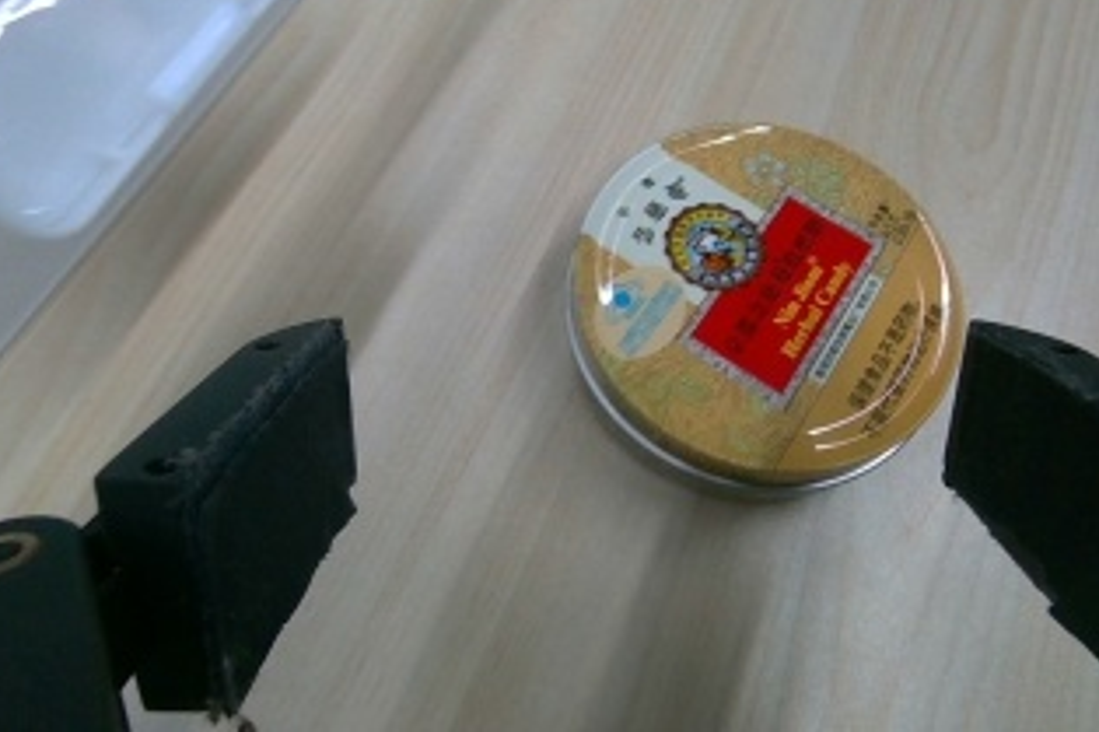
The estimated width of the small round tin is 2.7in.
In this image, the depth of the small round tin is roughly 5.2in.
